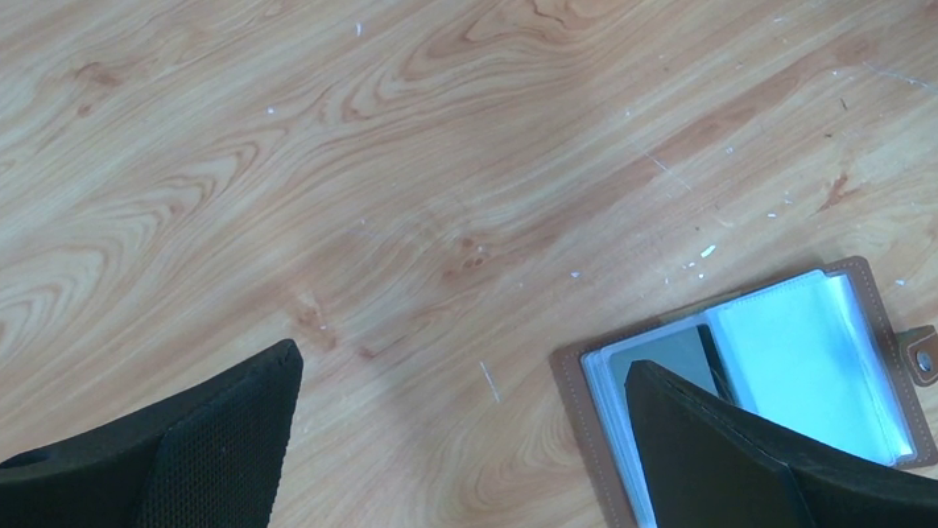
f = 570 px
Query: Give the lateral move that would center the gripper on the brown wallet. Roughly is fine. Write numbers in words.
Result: Right: twenty centimetres
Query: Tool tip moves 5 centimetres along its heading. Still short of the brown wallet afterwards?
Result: Yes
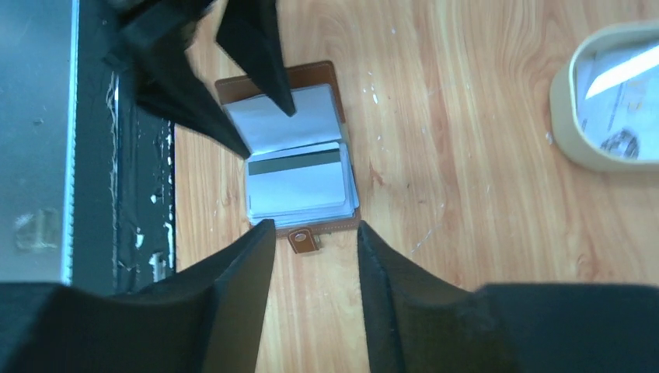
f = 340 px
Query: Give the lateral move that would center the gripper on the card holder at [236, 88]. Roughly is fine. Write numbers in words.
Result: Left: seven centimetres
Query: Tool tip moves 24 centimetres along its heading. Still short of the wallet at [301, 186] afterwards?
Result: No
